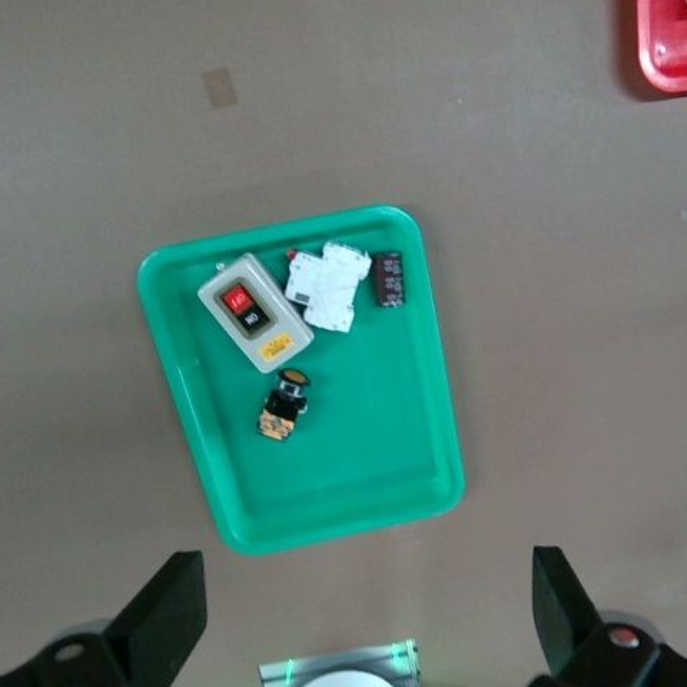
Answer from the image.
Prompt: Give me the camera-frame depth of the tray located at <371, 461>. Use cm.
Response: Approximately 60.8 cm.

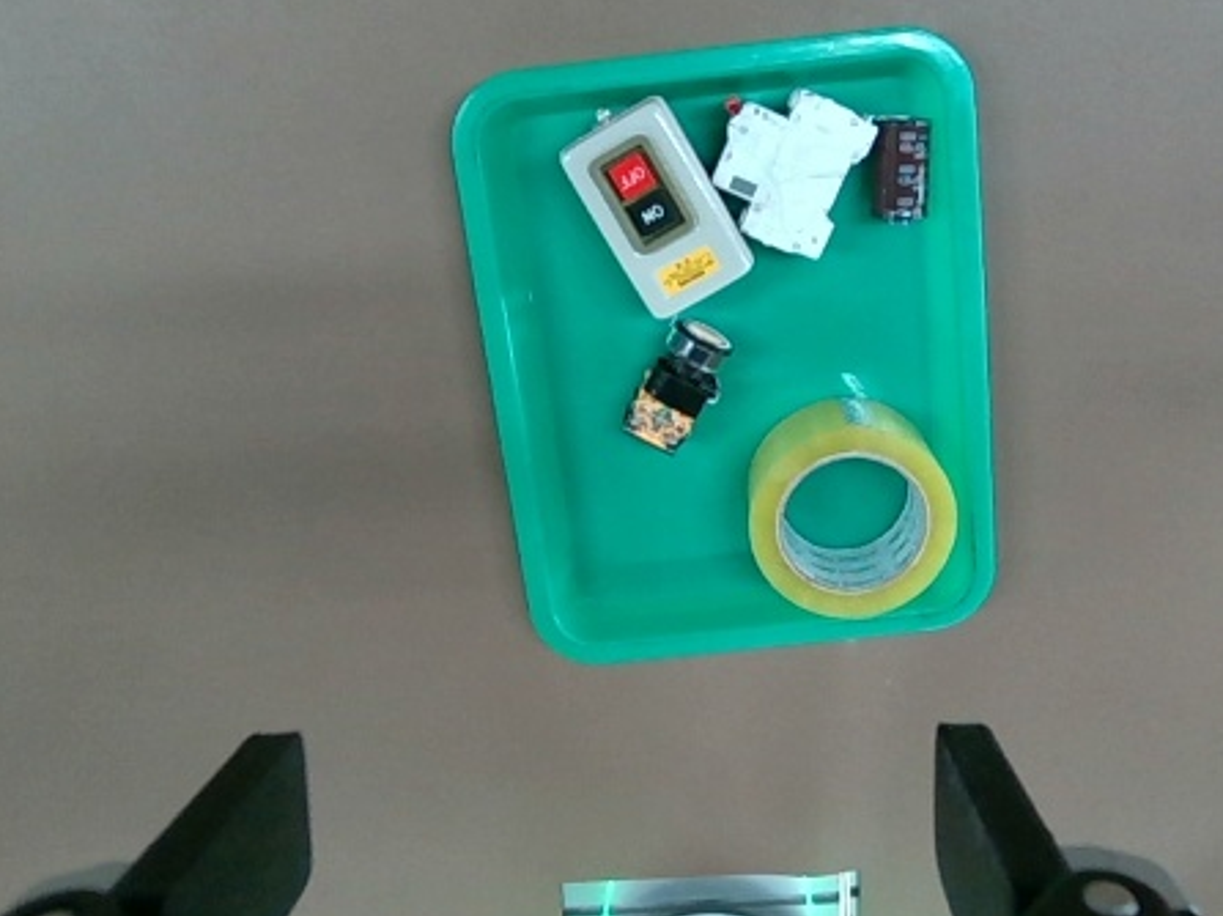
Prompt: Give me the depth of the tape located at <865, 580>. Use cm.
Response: Approximately 58.8 cm.

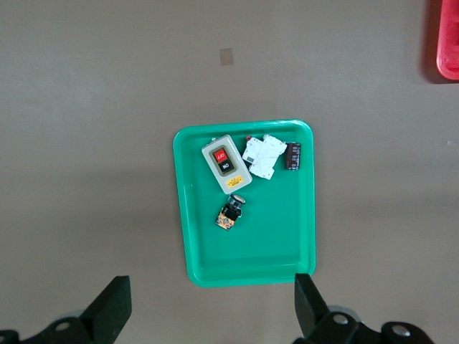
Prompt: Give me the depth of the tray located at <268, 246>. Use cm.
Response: Approximately 59.1 cm.

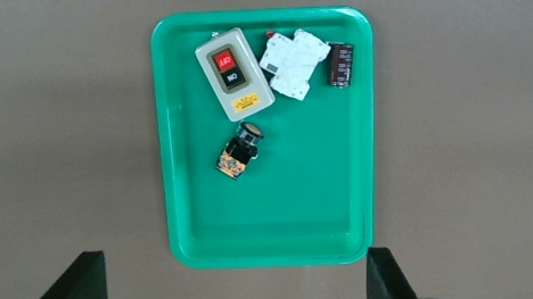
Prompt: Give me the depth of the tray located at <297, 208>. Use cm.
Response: Approximately 59.3 cm.

